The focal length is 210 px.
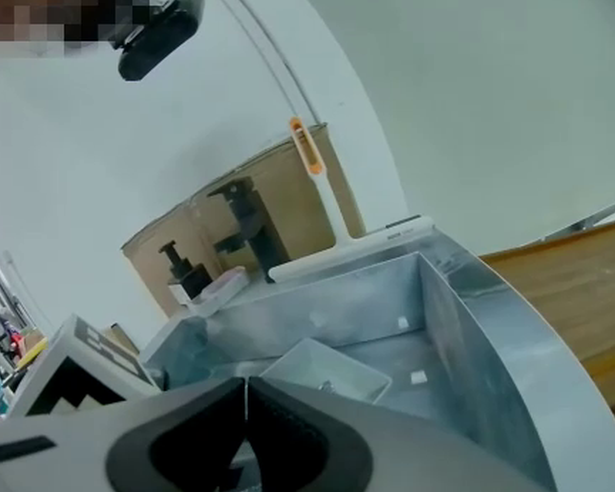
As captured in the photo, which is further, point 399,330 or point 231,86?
point 231,86

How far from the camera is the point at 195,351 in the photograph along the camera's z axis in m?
0.343

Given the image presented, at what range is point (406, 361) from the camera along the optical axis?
271 mm

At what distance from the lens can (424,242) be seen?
0.911 ft

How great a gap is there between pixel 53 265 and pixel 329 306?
1.183 meters

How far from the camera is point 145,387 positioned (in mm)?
69

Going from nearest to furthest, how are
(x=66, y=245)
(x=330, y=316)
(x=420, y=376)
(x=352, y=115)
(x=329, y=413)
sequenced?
1. (x=329, y=413)
2. (x=420, y=376)
3. (x=330, y=316)
4. (x=352, y=115)
5. (x=66, y=245)

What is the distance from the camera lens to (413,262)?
0.273 m

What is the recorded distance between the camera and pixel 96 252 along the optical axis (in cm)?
50.0

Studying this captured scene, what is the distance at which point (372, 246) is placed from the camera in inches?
11.83

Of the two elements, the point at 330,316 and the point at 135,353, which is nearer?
the point at 330,316

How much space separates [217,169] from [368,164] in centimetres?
28.7

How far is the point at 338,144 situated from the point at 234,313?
335 mm

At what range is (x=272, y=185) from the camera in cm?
38.7

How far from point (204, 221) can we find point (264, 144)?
0.653 ft

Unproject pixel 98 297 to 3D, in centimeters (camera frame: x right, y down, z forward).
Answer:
(-80.3, 18.2, 57.1)

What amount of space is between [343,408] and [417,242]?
262 mm

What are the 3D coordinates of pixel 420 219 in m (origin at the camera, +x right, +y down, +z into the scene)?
(0.151, -0.037, 0.286)

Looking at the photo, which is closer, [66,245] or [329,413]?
[329,413]

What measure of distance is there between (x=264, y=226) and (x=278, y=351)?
0.220 m

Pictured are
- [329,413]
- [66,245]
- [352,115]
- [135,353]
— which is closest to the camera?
[329,413]

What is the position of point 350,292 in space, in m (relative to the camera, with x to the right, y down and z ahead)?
(0.061, 0.062, 0.295)

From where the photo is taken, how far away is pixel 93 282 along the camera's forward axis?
546 mm
